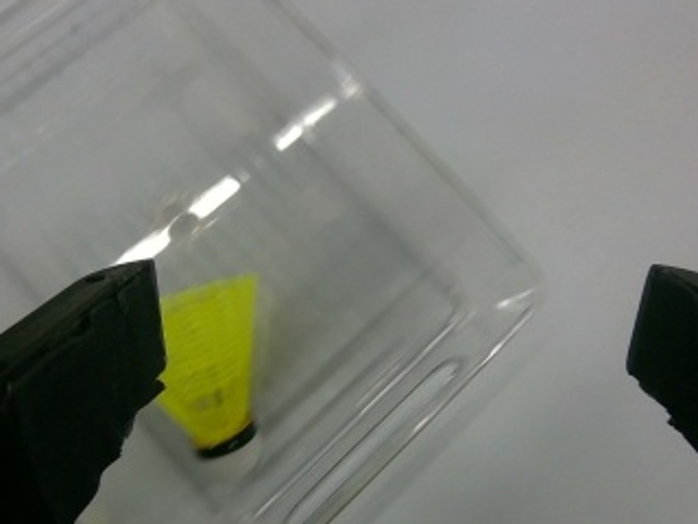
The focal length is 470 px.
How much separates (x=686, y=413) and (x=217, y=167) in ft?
0.662

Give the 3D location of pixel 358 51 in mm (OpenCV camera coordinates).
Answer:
(5, -106, 238)

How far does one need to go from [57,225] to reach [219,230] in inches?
2.91

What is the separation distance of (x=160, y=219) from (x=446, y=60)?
16.2cm

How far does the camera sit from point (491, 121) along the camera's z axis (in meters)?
0.238

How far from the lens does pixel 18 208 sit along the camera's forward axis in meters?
0.217

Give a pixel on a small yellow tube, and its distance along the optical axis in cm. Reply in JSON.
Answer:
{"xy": [214, 365], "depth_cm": 17.8}

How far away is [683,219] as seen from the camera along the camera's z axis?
0.239 metres

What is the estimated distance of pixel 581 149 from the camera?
0.240 metres

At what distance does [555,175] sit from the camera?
0.777ft

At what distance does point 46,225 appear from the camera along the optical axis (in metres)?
0.216

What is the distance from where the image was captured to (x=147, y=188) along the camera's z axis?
0.725ft

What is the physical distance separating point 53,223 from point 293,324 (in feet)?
0.394

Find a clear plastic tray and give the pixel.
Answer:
(498, 313)

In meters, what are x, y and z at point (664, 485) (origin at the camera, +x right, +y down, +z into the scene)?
(0.149, 0.106, 0.222)

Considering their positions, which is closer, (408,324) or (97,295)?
(97,295)

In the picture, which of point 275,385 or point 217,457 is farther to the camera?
point 275,385

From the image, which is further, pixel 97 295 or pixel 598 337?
pixel 598 337

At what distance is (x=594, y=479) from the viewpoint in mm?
220
